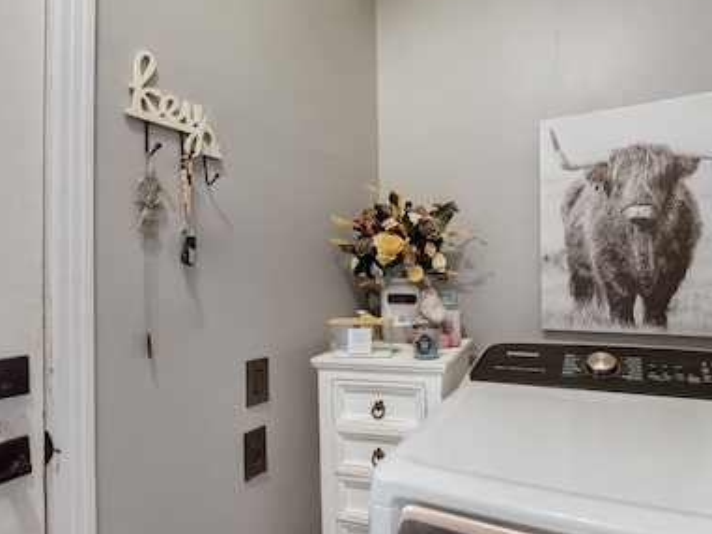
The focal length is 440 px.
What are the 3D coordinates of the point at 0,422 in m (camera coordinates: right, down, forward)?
(-0.63, 0.28, 0.83)

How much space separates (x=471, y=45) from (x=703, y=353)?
1305 millimetres

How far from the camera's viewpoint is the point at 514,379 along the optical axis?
1125mm

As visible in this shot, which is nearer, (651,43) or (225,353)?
(225,353)

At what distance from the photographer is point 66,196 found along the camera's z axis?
2.86 ft

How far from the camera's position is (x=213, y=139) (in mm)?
1146

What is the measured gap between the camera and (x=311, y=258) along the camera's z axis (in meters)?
1.51

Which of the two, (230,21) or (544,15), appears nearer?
(230,21)

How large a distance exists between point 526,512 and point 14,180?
1.01 m

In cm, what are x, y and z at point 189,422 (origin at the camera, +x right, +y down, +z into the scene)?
(-39, 37, 107)

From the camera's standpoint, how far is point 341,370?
4.22 feet

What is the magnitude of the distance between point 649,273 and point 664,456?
86cm

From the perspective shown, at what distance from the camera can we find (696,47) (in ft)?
4.38

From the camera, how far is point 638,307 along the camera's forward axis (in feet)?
4.46

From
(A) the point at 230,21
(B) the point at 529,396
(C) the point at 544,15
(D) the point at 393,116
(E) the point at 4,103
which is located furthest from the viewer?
(D) the point at 393,116

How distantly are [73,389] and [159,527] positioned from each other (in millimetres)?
386

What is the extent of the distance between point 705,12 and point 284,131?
1363 mm

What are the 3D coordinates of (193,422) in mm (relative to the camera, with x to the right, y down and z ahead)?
(-386, 377, 1083)

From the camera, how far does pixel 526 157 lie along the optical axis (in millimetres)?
1566

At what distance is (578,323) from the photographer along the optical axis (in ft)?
4.71

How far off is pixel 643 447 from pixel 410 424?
611 millimetres

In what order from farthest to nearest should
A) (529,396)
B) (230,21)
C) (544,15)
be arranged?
(544,15)
(230,21)
(529,396)

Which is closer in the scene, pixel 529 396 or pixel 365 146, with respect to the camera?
pixel 529 396
